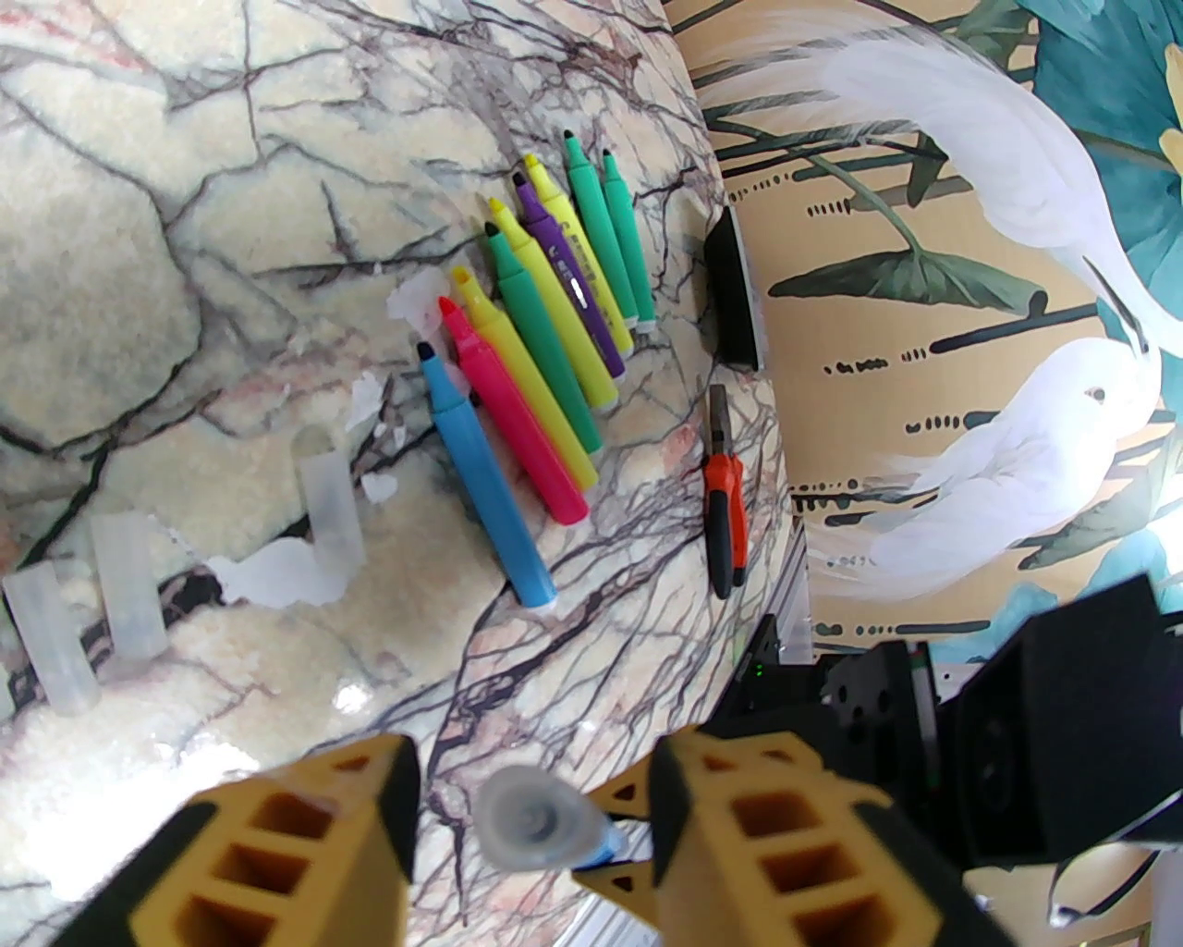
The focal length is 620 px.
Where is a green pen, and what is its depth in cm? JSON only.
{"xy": [523, 303], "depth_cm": 26.6}
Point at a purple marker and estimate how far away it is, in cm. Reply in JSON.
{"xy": [543, 228], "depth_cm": 28.4}
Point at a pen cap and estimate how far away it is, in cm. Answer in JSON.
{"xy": [121, 534], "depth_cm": 13.0}
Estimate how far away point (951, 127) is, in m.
0.495
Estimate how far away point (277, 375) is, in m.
0.175
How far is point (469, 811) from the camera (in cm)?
22.0
